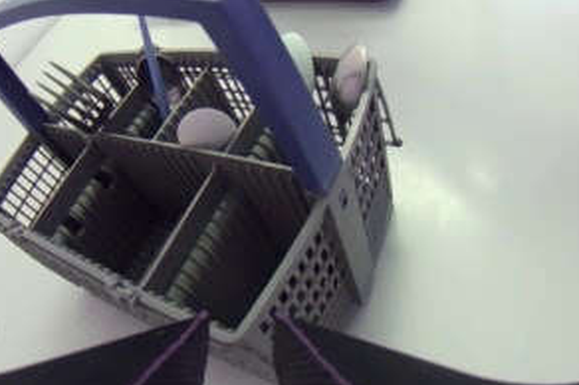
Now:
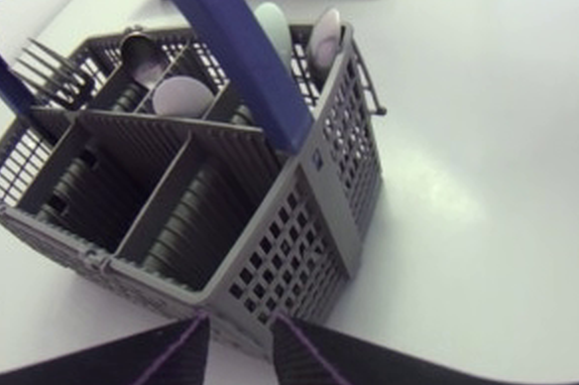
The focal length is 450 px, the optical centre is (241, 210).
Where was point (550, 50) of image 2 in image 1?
[556, 77]
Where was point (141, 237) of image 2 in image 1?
[166, 268]
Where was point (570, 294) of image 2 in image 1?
[569, 320]
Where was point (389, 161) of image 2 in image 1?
[400, 188]
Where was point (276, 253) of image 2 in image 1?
[301, 288]
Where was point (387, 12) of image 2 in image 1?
[396, 32]
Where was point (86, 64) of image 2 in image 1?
[98, 81]
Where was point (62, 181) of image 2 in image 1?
[78, 202]
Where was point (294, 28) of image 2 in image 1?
[317, 60]
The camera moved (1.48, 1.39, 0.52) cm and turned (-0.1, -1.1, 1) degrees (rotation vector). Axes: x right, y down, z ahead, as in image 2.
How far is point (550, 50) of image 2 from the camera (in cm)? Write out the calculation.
Match in image 1: (556, 77)
Lens distortion: too large to triangulate
Depth ≈ 28.3 cm
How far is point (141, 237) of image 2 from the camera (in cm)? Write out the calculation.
Match in image 1: (166, 268)
Lens distortion: small
With the camera's turn undone = (166, 268) rotated by (0.1, 1.1, -1) degrees = (176, 268)
Shift in x = 176 - 141 = 35 px
Pixels from centre = 176 - 241 = -65 px
Depth = (focal length * move right - pixels from centre * move ahead) / shift = (450 * 1.48 - (-65) * 0.52) / 35 = (666 - (-33.8)) / 35 = 699.8 / 35 = 20.0 cm
